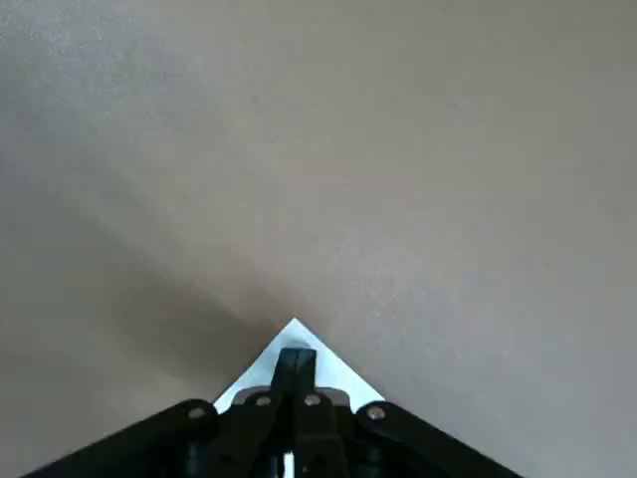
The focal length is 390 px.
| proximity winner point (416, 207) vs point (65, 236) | point (65, 236) |
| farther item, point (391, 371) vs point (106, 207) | point (391, 371) |
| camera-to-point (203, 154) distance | 14.2 cm |
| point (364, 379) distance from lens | 16.5 cm |
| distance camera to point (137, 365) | 14.5 cm |
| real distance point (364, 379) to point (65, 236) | 12.8 cm |
